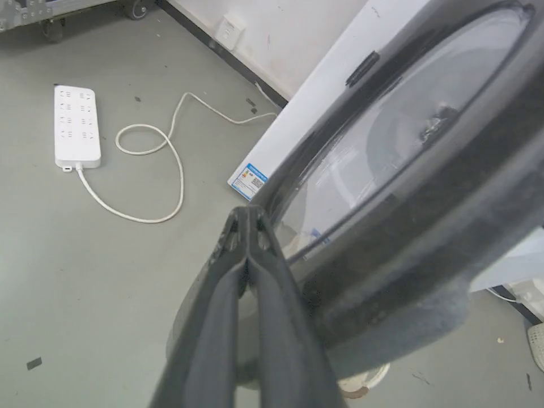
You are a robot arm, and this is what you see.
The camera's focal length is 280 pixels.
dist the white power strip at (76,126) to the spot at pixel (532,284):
1770 millimeters.
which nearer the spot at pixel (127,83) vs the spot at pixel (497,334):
The spot at pixel (127,83).
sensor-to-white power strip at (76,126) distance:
627 millimeters.
